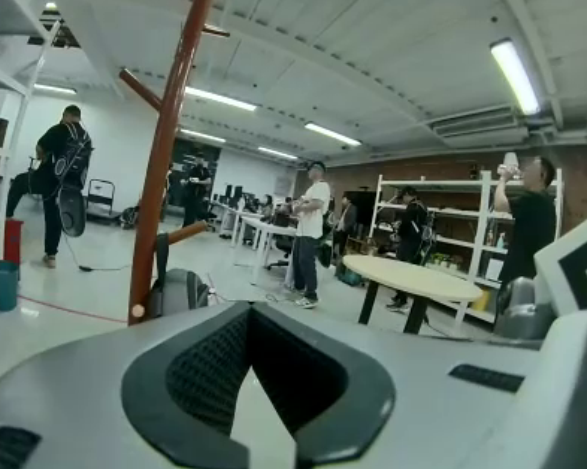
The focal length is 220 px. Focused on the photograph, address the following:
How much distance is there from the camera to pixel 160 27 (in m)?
1.627

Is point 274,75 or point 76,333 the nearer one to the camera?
point 76,333

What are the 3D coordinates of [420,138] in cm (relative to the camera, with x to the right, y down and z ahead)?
(242.7, -167.7, 381.8)

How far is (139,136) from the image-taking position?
11.259 feet

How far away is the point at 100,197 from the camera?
3.148 meters

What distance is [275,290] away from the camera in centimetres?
270.6

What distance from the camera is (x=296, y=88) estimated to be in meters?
2.991

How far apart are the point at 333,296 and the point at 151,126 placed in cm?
441.9

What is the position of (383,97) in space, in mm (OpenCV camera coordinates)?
(1232, -1695, 2566)

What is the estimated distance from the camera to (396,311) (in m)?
2.893

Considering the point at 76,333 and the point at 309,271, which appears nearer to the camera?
the point at 76,333

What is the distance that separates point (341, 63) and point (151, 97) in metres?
2.758

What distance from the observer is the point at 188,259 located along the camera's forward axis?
2.921 meters

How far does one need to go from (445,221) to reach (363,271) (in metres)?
3.091

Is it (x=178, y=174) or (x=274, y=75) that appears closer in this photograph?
(x=274, y=75)

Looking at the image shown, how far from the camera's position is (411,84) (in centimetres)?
241.4

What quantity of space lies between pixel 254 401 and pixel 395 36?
3069 mm

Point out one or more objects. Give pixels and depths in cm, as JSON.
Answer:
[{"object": "bag", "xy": [182, 290], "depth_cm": 30.0}, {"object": "rack", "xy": [175, 114], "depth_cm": 25.7}]
